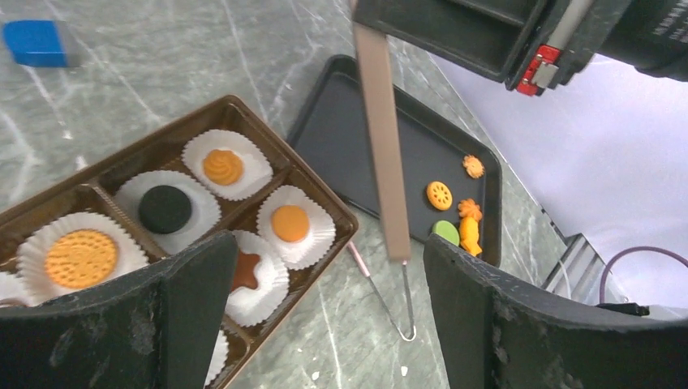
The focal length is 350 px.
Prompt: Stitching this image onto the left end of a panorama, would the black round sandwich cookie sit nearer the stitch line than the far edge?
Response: no

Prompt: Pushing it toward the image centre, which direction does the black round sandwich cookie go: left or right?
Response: right

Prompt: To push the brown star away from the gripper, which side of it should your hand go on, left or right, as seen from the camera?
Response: right

